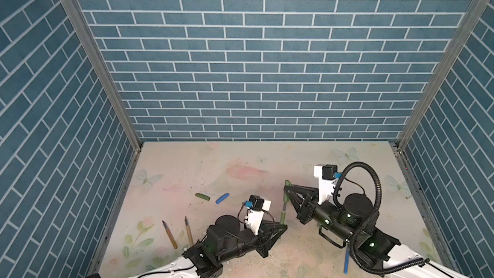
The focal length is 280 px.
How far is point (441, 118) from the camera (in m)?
1.00
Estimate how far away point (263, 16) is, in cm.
85.4
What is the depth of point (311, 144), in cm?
123.6
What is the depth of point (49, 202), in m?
0.74
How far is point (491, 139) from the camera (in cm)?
79.5
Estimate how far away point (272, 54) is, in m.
0.95
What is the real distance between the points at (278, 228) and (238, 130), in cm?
60.9
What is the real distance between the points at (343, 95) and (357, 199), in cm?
62.7
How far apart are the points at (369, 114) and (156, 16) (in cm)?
86.9
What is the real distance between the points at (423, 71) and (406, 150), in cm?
37.8
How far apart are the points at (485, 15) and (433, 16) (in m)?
0.14
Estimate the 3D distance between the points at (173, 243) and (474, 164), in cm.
99.2
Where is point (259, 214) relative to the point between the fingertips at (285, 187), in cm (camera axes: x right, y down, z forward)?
-6.9, 6.4, -4.2
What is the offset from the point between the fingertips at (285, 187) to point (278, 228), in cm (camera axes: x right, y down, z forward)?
-1.8, 10.9, 0.8
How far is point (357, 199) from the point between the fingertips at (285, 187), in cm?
19.9
